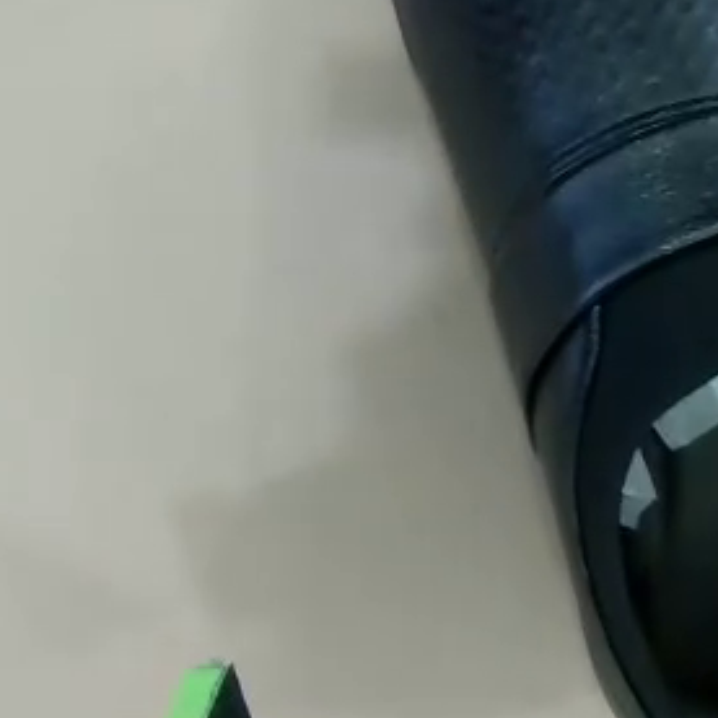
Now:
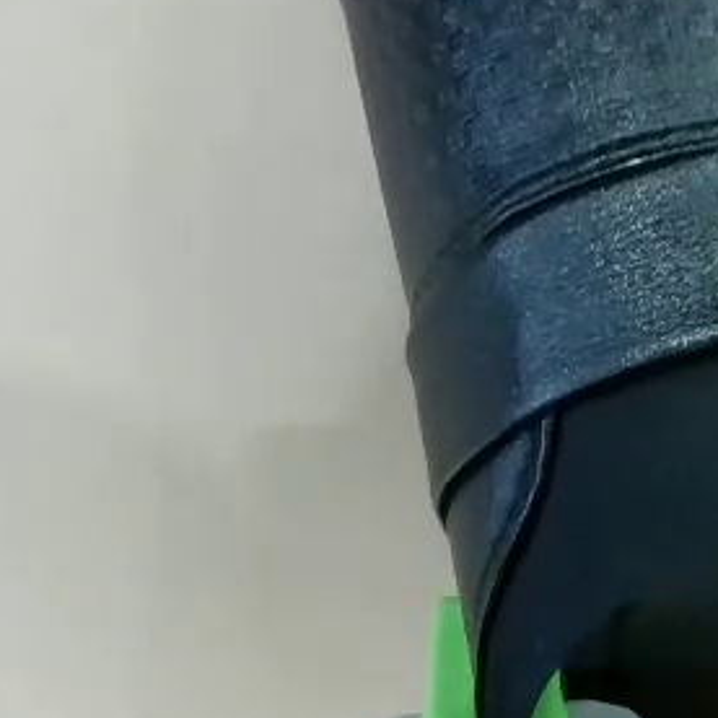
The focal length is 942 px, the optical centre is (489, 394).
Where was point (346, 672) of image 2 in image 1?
[325, 705]
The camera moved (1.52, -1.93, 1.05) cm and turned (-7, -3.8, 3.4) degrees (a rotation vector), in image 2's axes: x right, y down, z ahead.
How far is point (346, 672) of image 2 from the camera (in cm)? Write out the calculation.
In image 1: (325, 705)
Lens distortion: too large to triangulate
Depth by eye ≈ 24.9 cm
